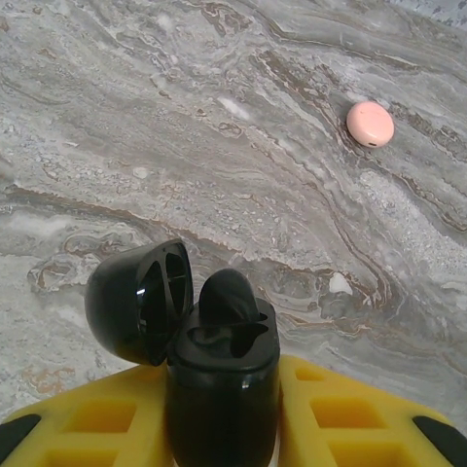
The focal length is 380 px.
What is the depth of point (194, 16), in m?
0.380
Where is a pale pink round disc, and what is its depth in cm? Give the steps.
Pixel: (369, 121)
Opposite edges: (352, 107), (388, 142)
Apparent size = √((388 - 352)² + (142 - 107)²) = 50 px
Real size ≈ 4.9 cm
Distance from the camera = focal length · real size / apparent size = 380 · 4.9 / 50 = 37.2 cm
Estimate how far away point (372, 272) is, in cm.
32.2
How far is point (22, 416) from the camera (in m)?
0.062
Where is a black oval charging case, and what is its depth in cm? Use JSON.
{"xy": [218, 342], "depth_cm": 7.0}
